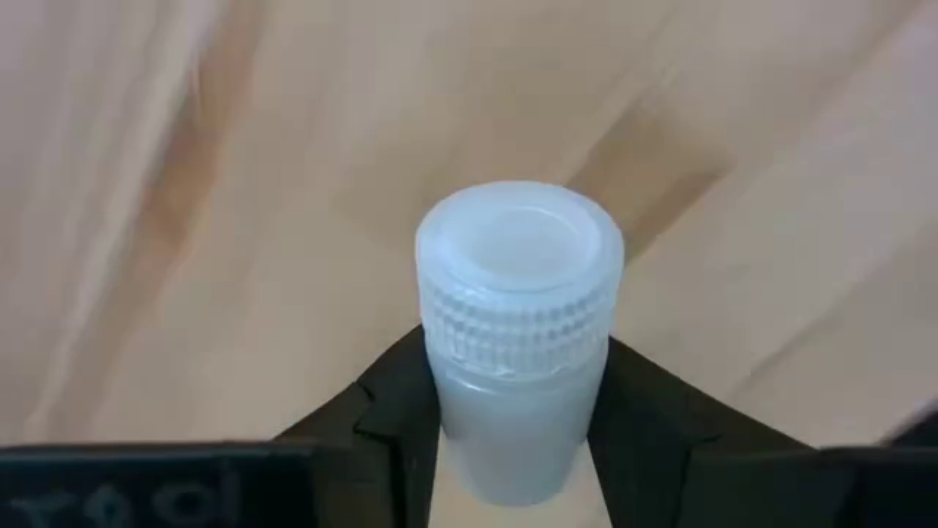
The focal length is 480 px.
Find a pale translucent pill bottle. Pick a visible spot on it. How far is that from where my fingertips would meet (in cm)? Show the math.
Where the fingertips would meet: at (516, 351), depth ≈ 11.0 cm
Pale translucent pill bottle: at (519, 242), depth ≈ 7.4 cm
Forward = object depth − fingertip depth = 7.4 − 11.0 = -3.6 cm
Right of the fingertips ≈ -0.3 cm
Down from the fingertips ≈ -2.3 cm
Distance = √(forward² + right² + down²) = √((-3.6)² + (-0.3)² + (-2.3)²) = 4.3 cm
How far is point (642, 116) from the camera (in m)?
0.116
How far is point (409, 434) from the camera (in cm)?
7.0
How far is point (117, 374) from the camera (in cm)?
15.3
